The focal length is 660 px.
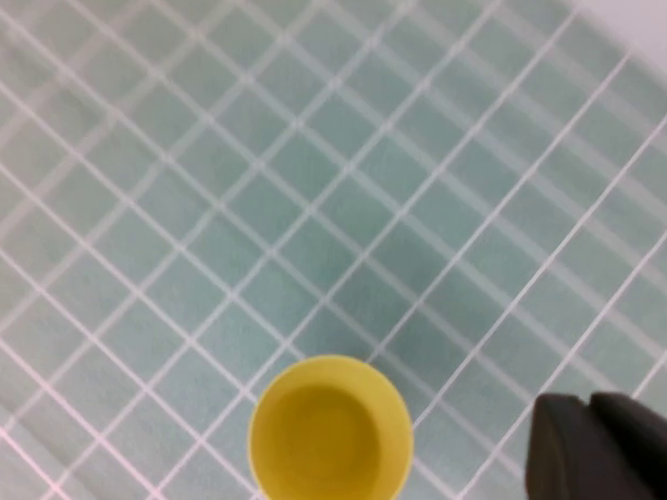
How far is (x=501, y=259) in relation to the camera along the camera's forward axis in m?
0.47

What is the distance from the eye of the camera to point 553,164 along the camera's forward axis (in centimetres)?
48.7

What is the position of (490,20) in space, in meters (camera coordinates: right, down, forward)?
(0.119, -0.176, 0.510)

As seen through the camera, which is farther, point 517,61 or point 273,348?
point 517,61

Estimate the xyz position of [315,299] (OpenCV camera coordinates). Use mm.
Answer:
(-13, 34, 450)

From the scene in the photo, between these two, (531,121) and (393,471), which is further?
(531,121)

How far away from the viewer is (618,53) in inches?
19.95

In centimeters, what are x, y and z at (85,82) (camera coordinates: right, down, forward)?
(-18.1, -12.3, 48.0)

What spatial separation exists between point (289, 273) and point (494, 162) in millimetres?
171

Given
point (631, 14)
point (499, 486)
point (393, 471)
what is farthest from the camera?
point (631, 14)

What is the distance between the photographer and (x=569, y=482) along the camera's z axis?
0.276 ft

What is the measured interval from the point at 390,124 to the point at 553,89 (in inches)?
4.98

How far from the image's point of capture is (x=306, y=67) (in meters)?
0.49

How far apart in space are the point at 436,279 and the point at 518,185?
0.09 m

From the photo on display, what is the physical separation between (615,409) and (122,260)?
392mm

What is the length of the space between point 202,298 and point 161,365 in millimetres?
52

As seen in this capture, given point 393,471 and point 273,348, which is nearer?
point 393,471

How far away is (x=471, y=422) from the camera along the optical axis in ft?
1.43

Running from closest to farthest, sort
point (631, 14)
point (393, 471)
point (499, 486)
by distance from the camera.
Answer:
1. point (393, 471)
2. point (499, 486)
3. point (631, 14)

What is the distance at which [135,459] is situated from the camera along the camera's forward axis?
0.42 meters

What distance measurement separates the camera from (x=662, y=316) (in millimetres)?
465

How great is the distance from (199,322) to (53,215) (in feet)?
0.42

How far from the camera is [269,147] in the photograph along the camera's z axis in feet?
1.56
